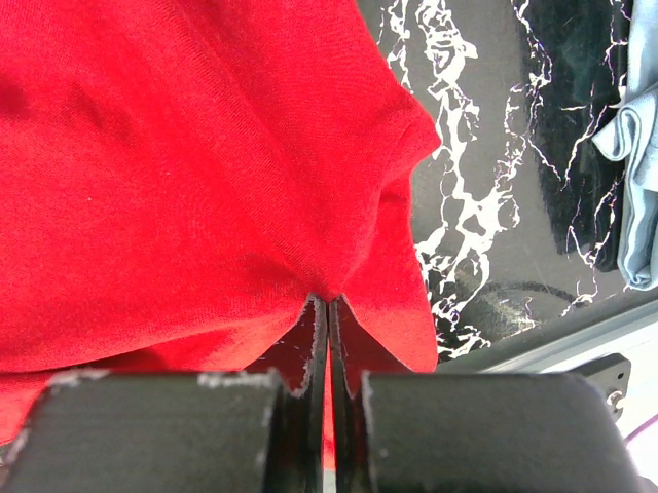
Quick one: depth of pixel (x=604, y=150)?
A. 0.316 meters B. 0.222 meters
B

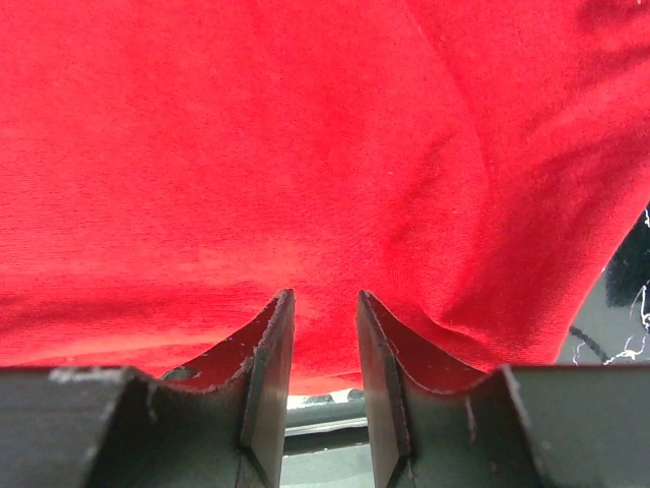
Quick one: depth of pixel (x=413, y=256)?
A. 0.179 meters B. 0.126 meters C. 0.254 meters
A

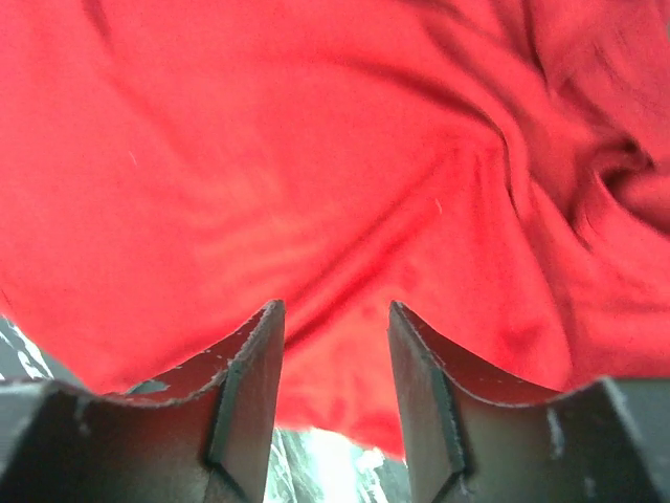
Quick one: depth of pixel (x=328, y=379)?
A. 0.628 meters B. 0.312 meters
B

